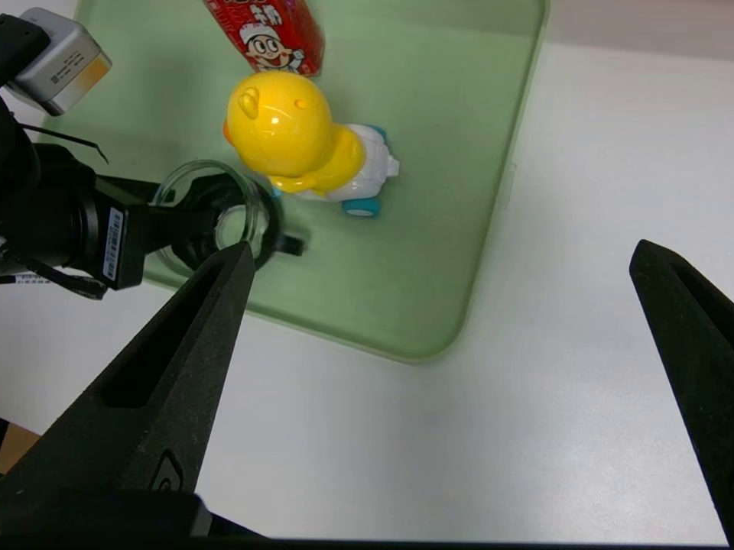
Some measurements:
Question: Compute the depth of point (142,481) in camera coordinates.
Options: 1 in | 4 in | 3 in | 2 in
Answer: 3 in

Question: Compute the depth of point (462,98) in camera coordinates.
Options: 22 in | 13 in
Answer: 13 in

Question: Compute the depth of point (285,242) in camera coordinates.
Options: 47 in | 14 in | 87 in | 26 in
Answer: 14 in

Question: Compute the depth of point (365,79) in camera coordinates.
Options: 14 in | 7 in
Answer: 14 in

Question: Compute the depth of point (427,335) in camera coordinates.
Options: 42 in | 77 in | 23 in | 13 in
Answer: 13 in

Question: Compute the depth of point (436,465) in camera coordinates.
Options: 12 in | 6 in
Answer: 12 in

Question: Next, the distance between point (436,465) and point (462,98).
Options: 5 in | 19 in | 9 in
Answer: 9 in

